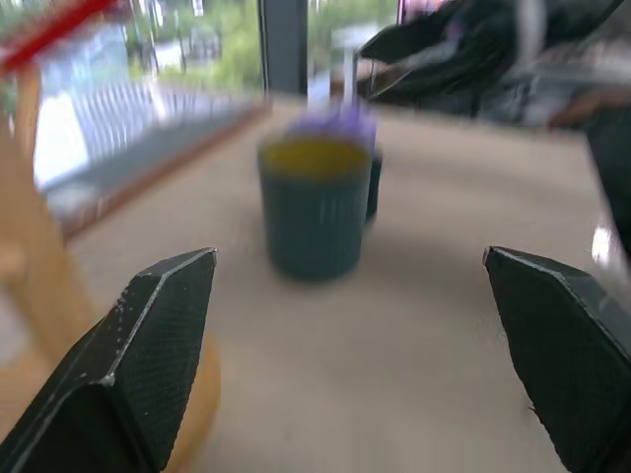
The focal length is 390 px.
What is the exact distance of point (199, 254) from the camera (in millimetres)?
91

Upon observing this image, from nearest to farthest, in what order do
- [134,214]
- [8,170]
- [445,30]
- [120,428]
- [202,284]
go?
[120,428]
[202,284]
[8,170]
[445,30]
[134,214]

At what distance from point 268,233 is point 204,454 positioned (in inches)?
5.76

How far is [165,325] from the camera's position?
70 millimetres

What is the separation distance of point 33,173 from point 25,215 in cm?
1.5

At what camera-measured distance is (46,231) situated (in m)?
0.138

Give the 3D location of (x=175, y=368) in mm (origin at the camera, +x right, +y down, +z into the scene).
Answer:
(-27, 25, 74)

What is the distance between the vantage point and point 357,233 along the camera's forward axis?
10.70 inches

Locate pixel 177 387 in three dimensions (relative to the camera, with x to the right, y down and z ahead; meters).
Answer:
(-0.026, 0.029, 0.074)

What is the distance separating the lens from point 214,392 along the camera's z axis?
8.31 inches

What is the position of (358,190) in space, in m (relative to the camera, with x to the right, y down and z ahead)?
(0.027, -0.031, 0.250)

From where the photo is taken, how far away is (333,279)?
0.287m

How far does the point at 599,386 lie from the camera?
0.061 metres

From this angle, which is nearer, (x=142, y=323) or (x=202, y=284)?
(x=142, y=323)

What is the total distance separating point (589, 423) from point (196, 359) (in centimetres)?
7.5

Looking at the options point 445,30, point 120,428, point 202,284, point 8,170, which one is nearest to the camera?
point 120,428

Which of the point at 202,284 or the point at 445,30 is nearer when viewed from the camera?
the point at 202,284

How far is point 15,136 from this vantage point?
12.4cm

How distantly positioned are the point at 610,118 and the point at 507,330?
2.555ft

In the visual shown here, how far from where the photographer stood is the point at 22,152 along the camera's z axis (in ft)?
0.417

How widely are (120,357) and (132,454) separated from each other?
0.057 ft

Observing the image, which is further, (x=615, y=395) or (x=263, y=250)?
(x=263, y=250)

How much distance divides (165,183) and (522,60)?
0.338 metres
